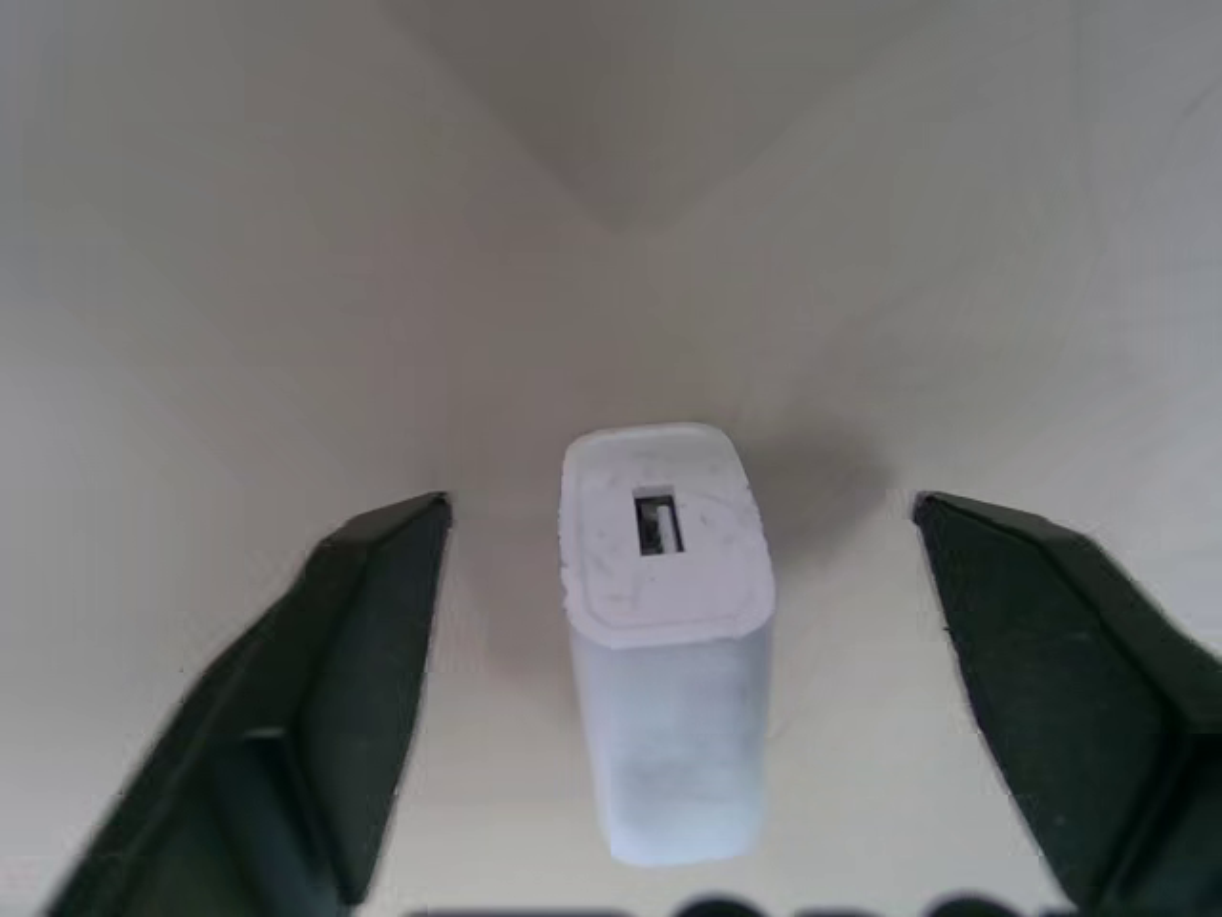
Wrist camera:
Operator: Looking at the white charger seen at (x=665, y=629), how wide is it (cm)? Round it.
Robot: approx. 2 cm
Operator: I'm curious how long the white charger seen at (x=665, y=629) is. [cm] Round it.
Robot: approx. 6 cm
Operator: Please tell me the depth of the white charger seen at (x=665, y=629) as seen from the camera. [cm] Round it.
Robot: approx. 8 cm
